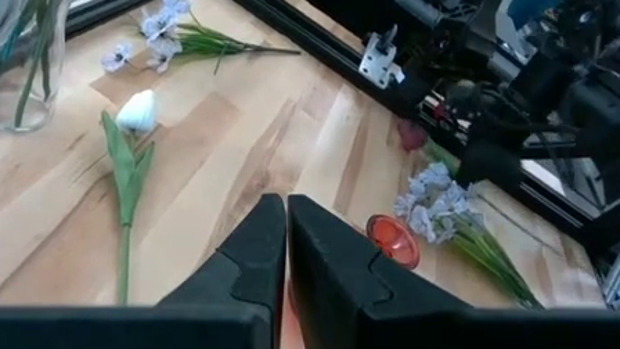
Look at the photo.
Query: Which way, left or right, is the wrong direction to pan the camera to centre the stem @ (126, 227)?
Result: right
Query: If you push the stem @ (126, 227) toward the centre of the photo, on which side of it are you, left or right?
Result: left
